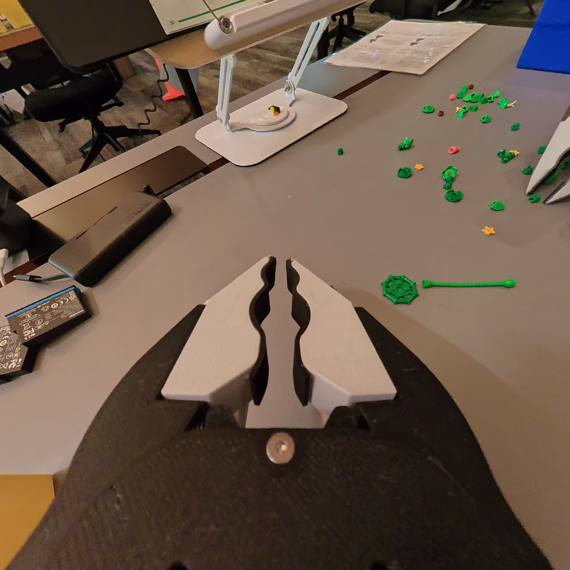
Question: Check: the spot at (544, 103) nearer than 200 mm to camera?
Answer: no

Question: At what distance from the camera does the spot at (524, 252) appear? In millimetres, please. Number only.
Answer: 215

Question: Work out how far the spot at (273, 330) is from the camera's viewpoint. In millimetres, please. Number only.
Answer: 205

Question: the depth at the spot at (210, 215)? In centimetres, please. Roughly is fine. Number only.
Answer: 30

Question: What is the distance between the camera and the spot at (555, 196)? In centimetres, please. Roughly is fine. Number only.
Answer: 23

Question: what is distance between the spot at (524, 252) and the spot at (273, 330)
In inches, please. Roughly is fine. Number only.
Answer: 9

